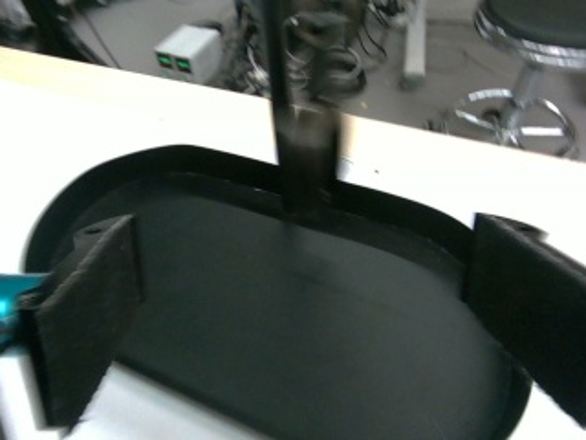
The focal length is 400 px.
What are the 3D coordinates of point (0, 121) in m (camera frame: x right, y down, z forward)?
(-0.288, -0.097, 0.366)

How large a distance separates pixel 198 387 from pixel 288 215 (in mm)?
128

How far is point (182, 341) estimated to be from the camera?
228 mm

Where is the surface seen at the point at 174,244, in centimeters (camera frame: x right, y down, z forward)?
(-8.3, 1.7, 27.2)

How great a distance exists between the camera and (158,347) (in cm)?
22.6

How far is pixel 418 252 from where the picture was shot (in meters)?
0.264

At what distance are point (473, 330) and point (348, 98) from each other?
1401 millimetres

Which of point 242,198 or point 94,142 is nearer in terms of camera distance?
point 242,198

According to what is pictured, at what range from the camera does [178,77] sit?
147.7 centimetres

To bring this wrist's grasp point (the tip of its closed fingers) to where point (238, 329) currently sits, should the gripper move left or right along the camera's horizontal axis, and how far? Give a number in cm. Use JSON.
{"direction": "left", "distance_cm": 3.1}

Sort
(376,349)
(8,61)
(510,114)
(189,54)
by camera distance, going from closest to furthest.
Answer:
1. (376,349)
2. (8,61)
3. (510,114)
4. (189,54)

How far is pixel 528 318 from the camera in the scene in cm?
8.4

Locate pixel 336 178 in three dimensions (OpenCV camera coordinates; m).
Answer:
(0.027, -0.026, 0.257)

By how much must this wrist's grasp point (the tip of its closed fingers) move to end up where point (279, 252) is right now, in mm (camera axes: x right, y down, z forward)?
(-9, 13, 154)

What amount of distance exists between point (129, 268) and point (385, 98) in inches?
60.70

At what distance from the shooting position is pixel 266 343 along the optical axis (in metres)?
0.228

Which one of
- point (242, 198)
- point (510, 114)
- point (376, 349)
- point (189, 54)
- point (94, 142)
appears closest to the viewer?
point (376, 349)

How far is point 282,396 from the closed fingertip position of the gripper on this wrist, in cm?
12.8

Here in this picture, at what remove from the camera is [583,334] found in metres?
0.071

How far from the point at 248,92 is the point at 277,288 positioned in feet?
4.316

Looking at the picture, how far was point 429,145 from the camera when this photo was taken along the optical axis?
0.355 metres

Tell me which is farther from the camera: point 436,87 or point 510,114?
point 436,87

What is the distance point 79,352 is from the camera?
0.237ft

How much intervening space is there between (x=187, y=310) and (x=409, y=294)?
135 mm

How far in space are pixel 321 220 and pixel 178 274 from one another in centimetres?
10.4

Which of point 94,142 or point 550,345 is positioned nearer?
point 550,345

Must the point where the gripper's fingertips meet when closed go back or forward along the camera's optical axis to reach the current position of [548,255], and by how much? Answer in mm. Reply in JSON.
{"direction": "back", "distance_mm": 33}
